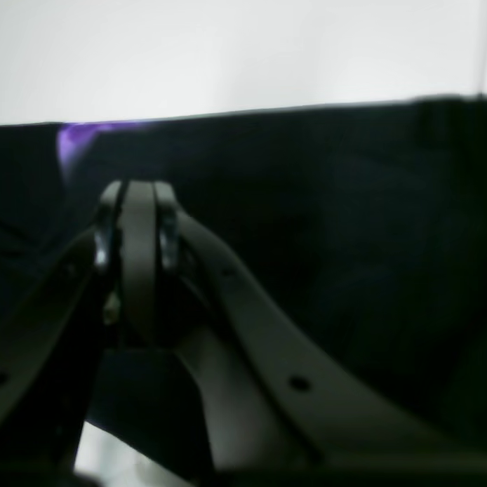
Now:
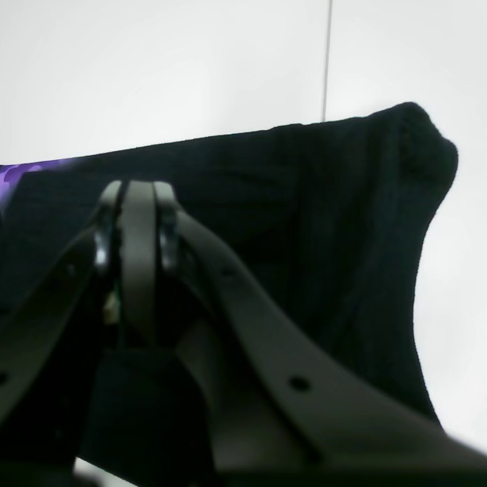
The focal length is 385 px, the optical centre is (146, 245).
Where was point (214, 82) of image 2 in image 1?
[328, 41]
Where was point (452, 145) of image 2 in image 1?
out of view
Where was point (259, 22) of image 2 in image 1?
out of view
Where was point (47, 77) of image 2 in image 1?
[120, 27]
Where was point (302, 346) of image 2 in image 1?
on the gripper
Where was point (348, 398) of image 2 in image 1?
on the gripper
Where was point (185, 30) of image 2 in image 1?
out of view
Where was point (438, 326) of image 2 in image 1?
out of view
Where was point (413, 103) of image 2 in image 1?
out of view
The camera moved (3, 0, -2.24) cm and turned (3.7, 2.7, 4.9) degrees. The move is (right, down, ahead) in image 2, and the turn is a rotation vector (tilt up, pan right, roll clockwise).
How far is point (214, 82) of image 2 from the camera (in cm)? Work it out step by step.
Match in image 1: (328, 41)
Lens distortion: small
Corrected for the turn = (328, 41) rotated by (-3.7, -2.7, -4.9) degrees = (285, 62)
Disparity in x = 285 − 214 = 71 px
Pixels from centre = 285 − 146 = 139 px
Depth = (focal length × move right − pixels from centre × move ahead) / disparity = (385 × 3 − 139 × (-2.24)) / 71 = (1155 − (-311.36)) / 71 = 1466.36 / 71 = 20.7 cm
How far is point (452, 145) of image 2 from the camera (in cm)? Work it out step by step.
Match in image 1: out of view, so can't triangulate
Depth ≈ 15.4 cm
